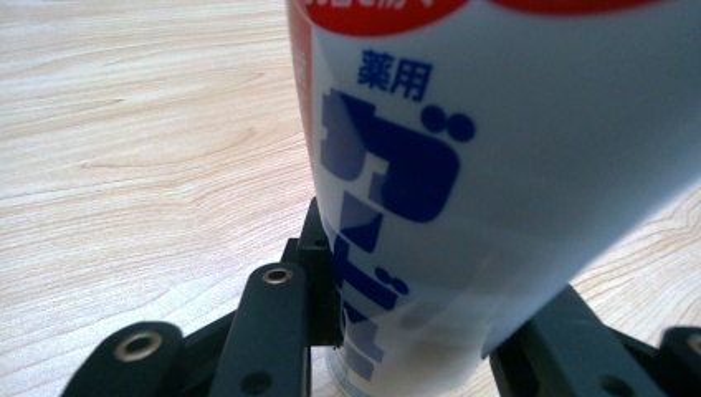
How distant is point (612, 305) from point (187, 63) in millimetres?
317

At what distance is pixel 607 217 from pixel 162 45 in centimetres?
32.9

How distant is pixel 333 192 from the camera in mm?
61

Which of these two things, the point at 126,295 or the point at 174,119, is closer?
the point at 126,295

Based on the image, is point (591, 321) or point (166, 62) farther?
point (166, 62)

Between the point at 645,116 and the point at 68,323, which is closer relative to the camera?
the point at 645,116

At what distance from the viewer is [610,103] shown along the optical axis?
34mm

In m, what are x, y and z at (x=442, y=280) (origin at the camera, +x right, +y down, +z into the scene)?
(0.014, 0.013, 0.056)

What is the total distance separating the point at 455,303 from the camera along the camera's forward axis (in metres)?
0.060

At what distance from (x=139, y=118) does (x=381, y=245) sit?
23.2 cm

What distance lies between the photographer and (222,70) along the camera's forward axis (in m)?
0.273

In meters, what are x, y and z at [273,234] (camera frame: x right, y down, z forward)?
(-0.040, 0.018, 0.187)

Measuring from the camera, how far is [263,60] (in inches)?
11.32

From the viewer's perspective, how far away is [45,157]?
0.667 feet

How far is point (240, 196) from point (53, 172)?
4.09 inches

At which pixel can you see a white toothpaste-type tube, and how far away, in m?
(496,166), 0.041 m

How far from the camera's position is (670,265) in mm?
198

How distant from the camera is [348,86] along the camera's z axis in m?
0.047
